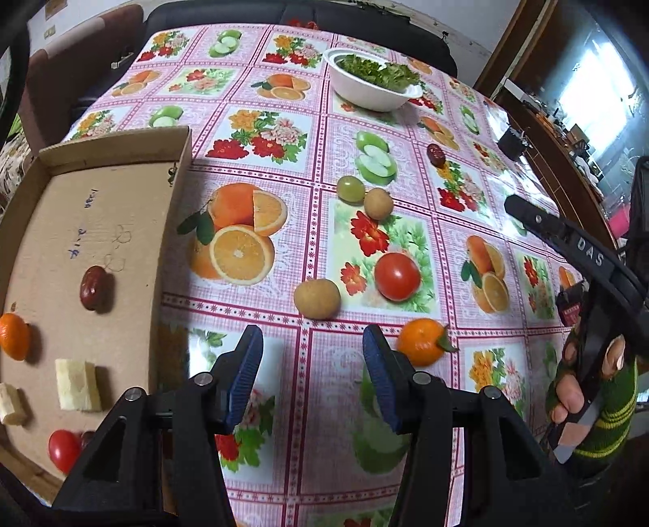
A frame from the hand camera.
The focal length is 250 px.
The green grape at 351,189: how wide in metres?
Looks like 0.026 m.
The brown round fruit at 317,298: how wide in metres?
Looks like 0.030 m.
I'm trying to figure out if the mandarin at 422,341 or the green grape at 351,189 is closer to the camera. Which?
The mandarin.
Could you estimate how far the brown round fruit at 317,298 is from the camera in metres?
Estimated at 0.149 m.
